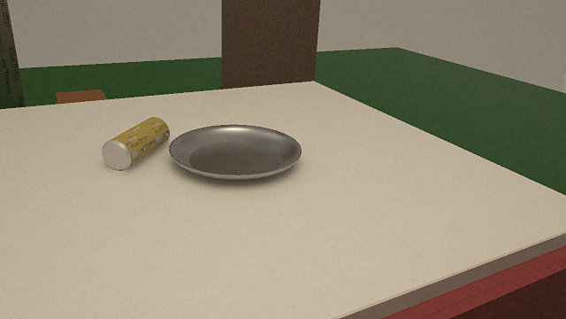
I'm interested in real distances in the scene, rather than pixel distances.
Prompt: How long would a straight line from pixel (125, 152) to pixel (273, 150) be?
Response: 26 centimeters

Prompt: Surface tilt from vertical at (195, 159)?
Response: 90 deg

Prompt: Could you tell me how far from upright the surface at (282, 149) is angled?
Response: 65 deg

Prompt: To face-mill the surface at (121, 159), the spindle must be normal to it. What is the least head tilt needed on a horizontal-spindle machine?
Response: 0 deg

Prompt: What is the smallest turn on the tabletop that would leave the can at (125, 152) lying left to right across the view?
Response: 74 deg

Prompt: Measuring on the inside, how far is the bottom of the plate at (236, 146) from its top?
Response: 2 centimeters

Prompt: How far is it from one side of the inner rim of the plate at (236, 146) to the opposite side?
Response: 22 centimeters

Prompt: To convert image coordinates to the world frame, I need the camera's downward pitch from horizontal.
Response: 24 deg

